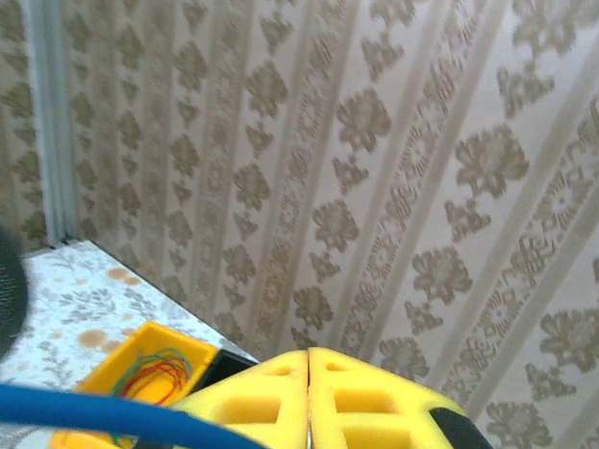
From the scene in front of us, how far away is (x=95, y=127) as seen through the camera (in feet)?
2.360

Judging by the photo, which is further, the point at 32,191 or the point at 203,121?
the point at 32,191

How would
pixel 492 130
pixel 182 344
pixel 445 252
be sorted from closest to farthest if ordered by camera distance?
pixel 492 130
pixel 445 252
pixel 182 344

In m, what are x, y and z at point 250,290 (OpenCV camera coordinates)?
(-0.079, 0.107, 0.607)

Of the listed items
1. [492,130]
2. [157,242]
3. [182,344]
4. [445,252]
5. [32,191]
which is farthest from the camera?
[32,191]

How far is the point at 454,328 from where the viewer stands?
1.427 feet

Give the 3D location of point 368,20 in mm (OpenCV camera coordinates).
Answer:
(73, -214, 391)

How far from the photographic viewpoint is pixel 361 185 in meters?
0.449

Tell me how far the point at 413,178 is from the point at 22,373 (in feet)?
1.957

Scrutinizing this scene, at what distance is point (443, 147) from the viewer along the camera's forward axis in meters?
0.386

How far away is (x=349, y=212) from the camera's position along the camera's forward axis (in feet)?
1.539

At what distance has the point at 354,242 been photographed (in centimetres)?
47.7

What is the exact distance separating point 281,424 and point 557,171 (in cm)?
37.5

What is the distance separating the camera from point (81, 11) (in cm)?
64.4

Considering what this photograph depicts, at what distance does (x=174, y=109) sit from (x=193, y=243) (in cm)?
22.5

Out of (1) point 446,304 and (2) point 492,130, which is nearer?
(2) point 492,130

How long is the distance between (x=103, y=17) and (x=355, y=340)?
2.142ft

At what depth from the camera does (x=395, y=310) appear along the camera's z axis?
0.471 metres

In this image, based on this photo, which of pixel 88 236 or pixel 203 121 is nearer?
pixel 203 121

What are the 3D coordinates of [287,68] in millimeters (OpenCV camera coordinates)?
(-14, -191, 460)

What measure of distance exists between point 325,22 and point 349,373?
42.7 centimetres

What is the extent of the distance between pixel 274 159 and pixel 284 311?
233mm

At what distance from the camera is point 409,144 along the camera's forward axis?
405 millimetres
